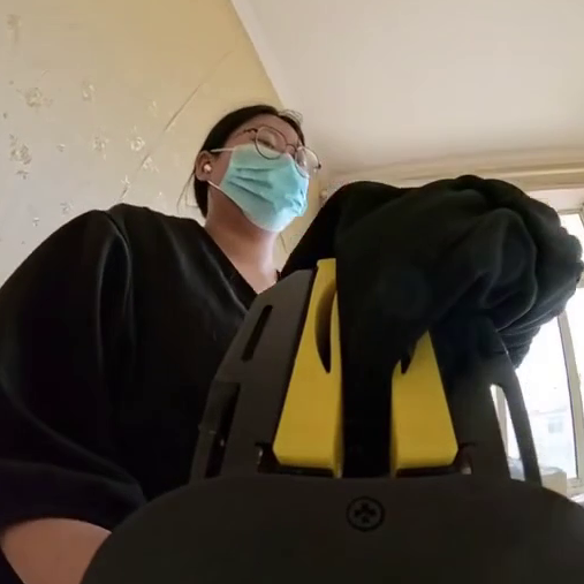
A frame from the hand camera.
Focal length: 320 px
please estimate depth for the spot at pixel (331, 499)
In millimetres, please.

approximately 49 millimetres

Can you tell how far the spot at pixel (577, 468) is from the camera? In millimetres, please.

approximately 1227 millimetres

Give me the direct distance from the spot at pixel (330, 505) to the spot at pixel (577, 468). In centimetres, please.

approximately 223.4 centimetres

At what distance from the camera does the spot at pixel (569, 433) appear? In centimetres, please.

approximately 135.8 centimetres

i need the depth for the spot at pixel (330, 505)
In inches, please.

approximately 1.9 inches

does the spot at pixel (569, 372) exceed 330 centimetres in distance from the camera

no

